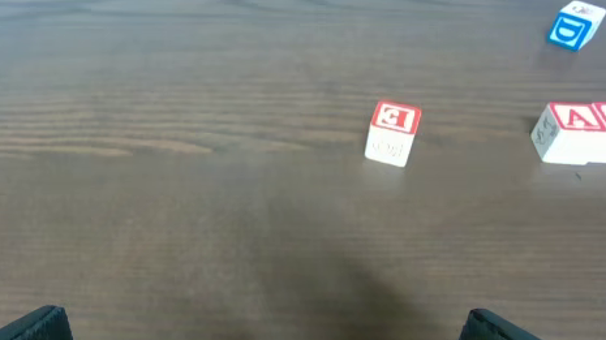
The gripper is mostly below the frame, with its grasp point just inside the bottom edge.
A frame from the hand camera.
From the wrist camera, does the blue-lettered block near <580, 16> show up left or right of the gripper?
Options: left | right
right
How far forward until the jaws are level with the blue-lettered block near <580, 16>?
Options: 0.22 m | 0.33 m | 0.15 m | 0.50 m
0.33 m
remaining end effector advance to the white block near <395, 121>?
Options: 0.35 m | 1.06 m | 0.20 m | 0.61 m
0.20 m
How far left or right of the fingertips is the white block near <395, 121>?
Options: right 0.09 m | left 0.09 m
right 0.09 m
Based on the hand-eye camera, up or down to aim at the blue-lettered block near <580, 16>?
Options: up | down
up
